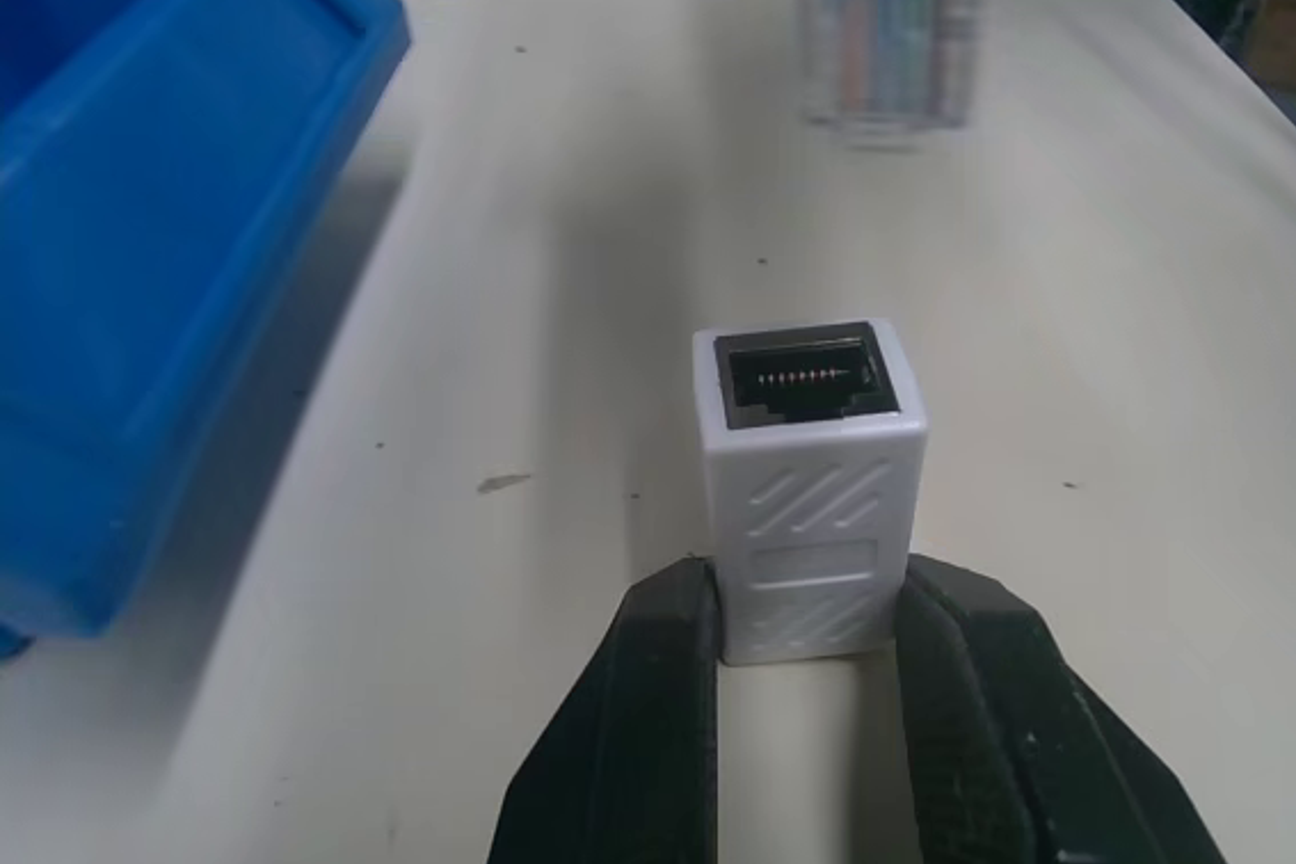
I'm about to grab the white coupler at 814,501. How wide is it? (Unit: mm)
20 millimetres

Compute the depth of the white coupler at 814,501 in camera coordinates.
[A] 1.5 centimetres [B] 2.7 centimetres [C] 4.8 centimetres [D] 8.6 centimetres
[D]

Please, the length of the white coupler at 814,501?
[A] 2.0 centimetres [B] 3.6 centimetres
[B]

